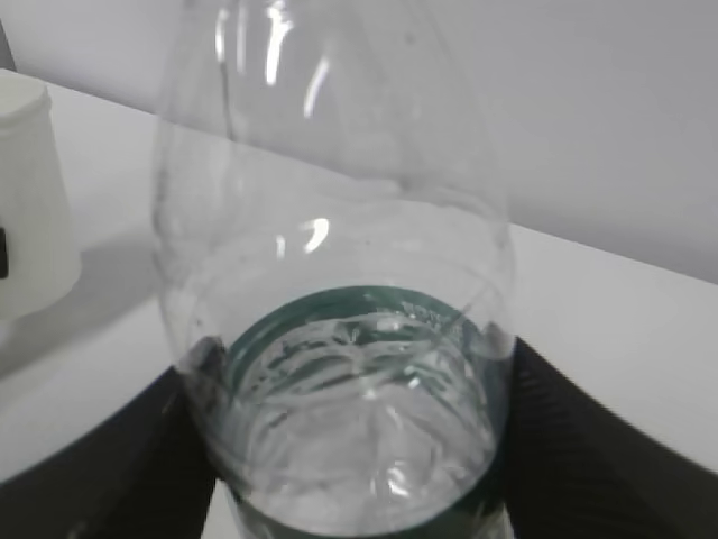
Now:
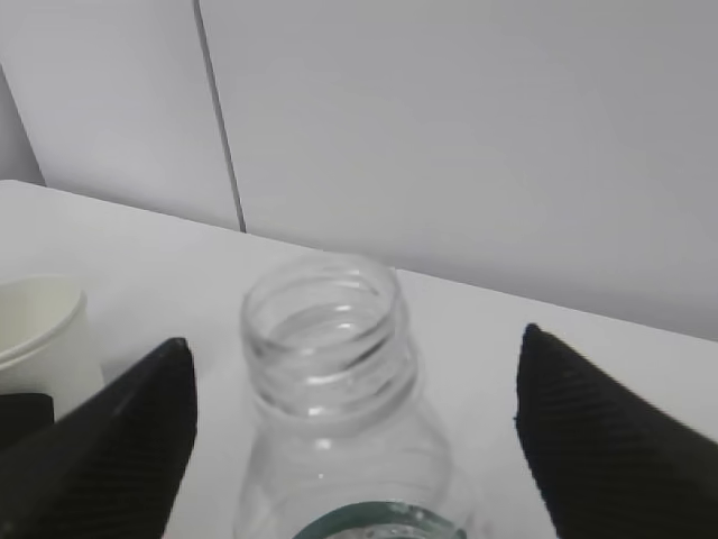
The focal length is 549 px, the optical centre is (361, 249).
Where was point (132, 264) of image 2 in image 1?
[113, 159]
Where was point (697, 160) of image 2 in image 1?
out of view
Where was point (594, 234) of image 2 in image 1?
[607, 162]
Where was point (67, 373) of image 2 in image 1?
[37, 242]
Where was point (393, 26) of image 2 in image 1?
out of view
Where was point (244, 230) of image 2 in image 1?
[233, 139]
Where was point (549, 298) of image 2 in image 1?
[549, 230]
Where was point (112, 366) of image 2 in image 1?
[86, 255]
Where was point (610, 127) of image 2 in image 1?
[644, 43]
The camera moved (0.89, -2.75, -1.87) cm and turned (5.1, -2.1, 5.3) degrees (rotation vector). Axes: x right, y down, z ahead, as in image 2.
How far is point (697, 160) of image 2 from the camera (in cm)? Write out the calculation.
Same point in image 1: out of view, so can't triangulate
Depth by eye ≈ 30.5 cm
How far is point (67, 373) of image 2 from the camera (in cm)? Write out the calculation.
Same point in image 1: (37, 242)
Lens distortion: small
With the camera's turn undone = (37, 242) rotated by (-5.1, 2.1, -5.3) degrees = (65, 319)
Disparity in y = 319 - 373 = -54 px
Pixels from centre = 319 - 249 = 70 px
Depth = (focal length · move down - pixels from centre · move ahead) / disparity = (549 · (-2.75) - 70 · (-1.87)) / (-54) = (-1509.75 - (-130.9)) / (-54) = -1378.85 / (-54) = 25.5 cm
